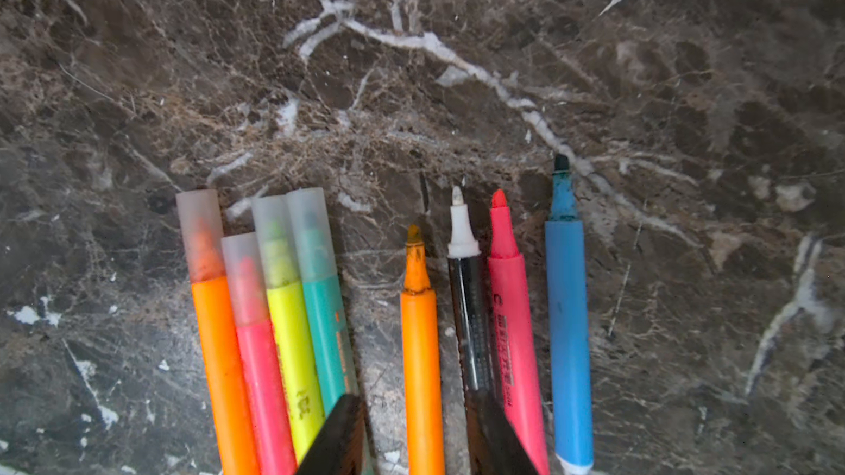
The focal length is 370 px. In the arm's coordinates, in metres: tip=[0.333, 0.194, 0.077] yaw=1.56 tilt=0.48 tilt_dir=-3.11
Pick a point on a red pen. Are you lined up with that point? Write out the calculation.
Red pen: at (519, 373)
Going straight down, the gripper lands at: (419, 340)
Gap right in the image: about 0.041 m
Gap up in the image: about -0.012 m
Image right, in the arm's axes = (cos(yaw), sin(yaw)) = (cos(1.56), sin(1.56)) = (0.011, 1.000)
Image up, in the arm's axes = (-sin(yaw), cos(yaw)) = (-1.000, 0.011)
Move = gap right * image right + gap up * image up = 0.041 * (0.011, 1.000) + (-0.012) * (-1.000, 0.011) = (0.012, 0.041) m
Target = tip + move = (0.333, 0.194) + (0.012, 0.041) = (0.345, 0.235) m
Distance to move = sqrt(0.012^2 + 0.041^2) = 0.043 m
Lined up (within 0.02 m)? 0.043 >= 0.02, so no
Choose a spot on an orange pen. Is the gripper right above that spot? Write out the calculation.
Orange pen: at (196, 203)
Going straight down, the gripper lands at: (419, 340)
Gap right in the image: about -0.093 m
Gap up in the image: about 0.052 m
Image right, in the arm's axes = (cos(yaw), sin(yaw)) = (cos(1.56), sin(1.56)) = (0.011, 1.000)
Image up, in the arm's axes = (-sin(yaw), cos(yaw)) = (-1.000, 0.011)
Move = gap right * image right + gap up * image up = -0.093 * (0.011, 1.000) + 0.052 * (-1.000, 0.011) = (-0.053, -0.092) m
Target = tip + move = (0.333, 0.194) + (-0.053, -0.092) = (0.280, 0.102) m
Distance to move = sqrt((-0.053)^2 + (-0.092)^2) = 0.106 m
Lined up (within 0.02 m)? 0.106 >= 0.02, so no
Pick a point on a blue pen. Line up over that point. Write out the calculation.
Blue pen: at (566, 248)
Going straight down, the gripper lands at: (419, 340)
Gap right in the image: about 0.060 m
Gap up in the image: about 0.036 m
Image right, in the arm's axes = (cos(yaw), sin(yaw)) = (cos(1.56), sin(1.56)) = (0.011, 1.000)
Image up, in the arm's axes = (-sin(yaw), cos(yaw)) = (-1.000, 0.011)
Move = gap right * image right + gap up * image up = 0.060 * (0.011, 1.000) + 0.036 * (-1.000, 0.011) = (-0.035, 0.060) m
Target = tip + move = (0.333, 0.194) + (-0.035, 0.060) = (0.298, 0.254) m
Distance to move = sqrt((-0.035)^2 + 0.060^2) = 0.069 m
Lined up before the move (within 0.02 m)? 0.069 >= 0.02, so no
